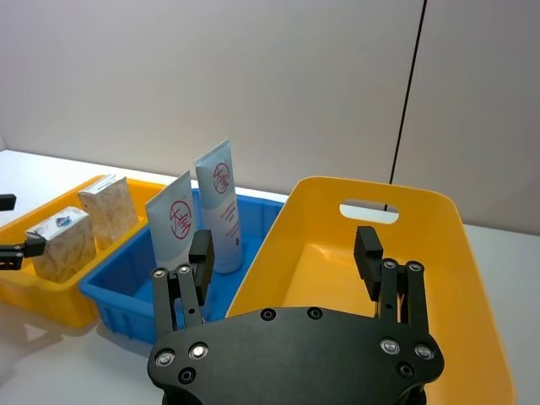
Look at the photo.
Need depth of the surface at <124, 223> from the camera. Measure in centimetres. 50.0 centimetres
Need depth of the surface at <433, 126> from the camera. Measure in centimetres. 53.5 centimetres
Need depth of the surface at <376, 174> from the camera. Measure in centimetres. 60.6 centimetres
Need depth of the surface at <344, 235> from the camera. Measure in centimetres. 49.2 centimetres
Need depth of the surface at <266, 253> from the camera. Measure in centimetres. 32.4 centimetres
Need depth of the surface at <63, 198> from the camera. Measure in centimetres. 51.2 centimetres
